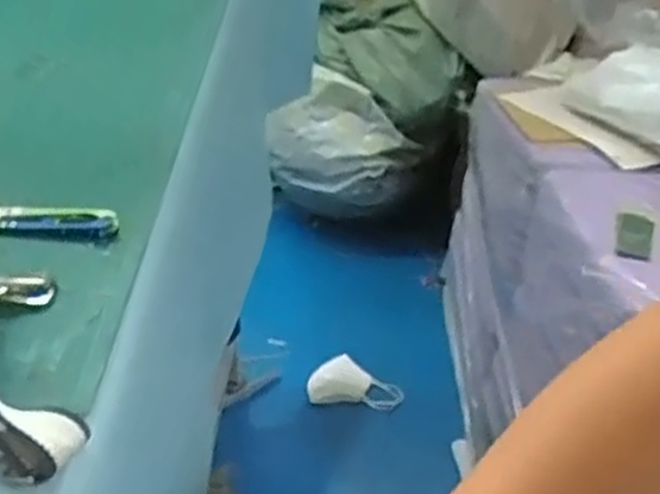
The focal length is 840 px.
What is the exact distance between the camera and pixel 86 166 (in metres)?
1.290

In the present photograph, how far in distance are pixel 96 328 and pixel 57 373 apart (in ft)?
0.133

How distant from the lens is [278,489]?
4.275 ft

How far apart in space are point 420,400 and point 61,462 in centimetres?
109.2

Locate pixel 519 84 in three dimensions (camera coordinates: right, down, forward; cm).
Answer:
(31.8, -26.2, 146.0)

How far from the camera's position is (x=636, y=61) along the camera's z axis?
1256mm

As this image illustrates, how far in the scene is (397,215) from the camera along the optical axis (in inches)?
68.37

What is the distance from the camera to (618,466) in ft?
1.263

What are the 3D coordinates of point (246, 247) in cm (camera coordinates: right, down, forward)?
(-13.5, 0.8, 139.4)

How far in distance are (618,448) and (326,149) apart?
132.6 centimetres

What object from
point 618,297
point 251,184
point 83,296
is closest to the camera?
point 83,296

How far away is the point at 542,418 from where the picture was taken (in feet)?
1.298

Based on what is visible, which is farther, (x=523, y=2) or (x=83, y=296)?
(x=523, y=2)

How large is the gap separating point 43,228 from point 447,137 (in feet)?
3.815

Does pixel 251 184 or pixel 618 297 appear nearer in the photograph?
pixel 618 297

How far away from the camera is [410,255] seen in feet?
5.719

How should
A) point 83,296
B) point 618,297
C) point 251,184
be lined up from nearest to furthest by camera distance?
point 83,296 < point 618,297 < point 251,184

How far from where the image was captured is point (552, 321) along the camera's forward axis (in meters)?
0.987

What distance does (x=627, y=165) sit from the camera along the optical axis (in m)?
1.192

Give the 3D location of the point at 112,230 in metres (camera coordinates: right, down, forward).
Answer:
(-0.147, -0.008, 0.583)

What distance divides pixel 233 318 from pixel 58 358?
2.874 feet

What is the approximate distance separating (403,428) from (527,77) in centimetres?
63.4
